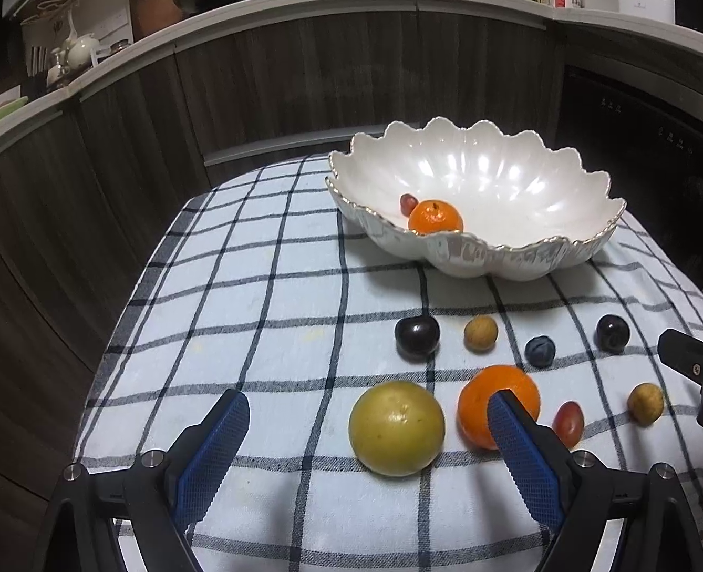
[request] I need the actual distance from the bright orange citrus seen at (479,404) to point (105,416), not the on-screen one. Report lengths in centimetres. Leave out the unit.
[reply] 25.7
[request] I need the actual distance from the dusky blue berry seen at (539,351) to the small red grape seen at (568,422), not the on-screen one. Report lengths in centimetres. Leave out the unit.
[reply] 5.4
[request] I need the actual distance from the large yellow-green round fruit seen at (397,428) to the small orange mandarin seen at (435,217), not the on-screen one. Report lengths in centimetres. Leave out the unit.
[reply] 17.5
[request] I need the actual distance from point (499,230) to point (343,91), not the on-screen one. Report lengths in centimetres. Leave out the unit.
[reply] 61.1
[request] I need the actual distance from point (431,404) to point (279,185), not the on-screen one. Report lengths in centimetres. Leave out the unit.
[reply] 35.4
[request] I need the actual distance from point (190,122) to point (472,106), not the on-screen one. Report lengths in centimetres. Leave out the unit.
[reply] 73.7
